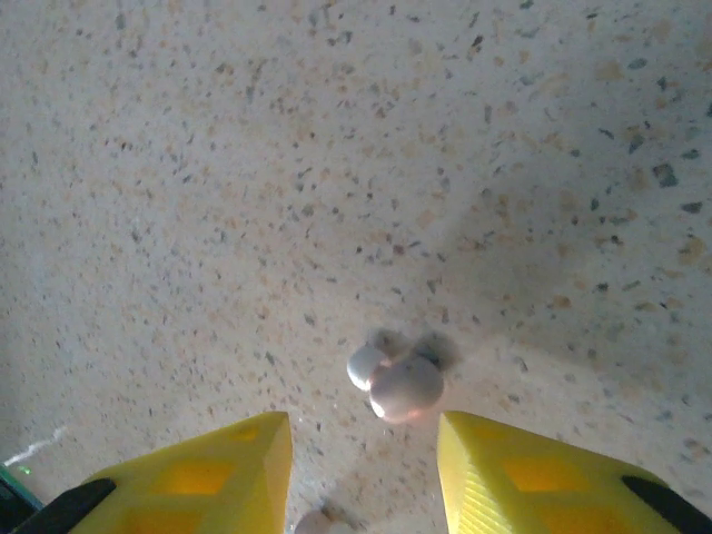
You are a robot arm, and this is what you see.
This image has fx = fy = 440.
Query: Kindly provide the distance between the surface at (x=174, y=349) and the surface at (x=299, y=92). Report lengths in mm.
Result: Around 121 millimeters.
Query: Kindly provide the distance between the surface at (x=481, y=317) and the surface at (x=629, y=352). Report lengths in mm.
Result: Around 33 millimeters.
Query: Kindly provide the distance between the surface at (x=522, y=419) and the surface at (x=299, y=405). Report lengths in mm.
Result: Around 76 millimeters.
Query: Say the depth of the surface at (x=299, y=405). Report lengths in mm.
Result: Around 154 millimeters.
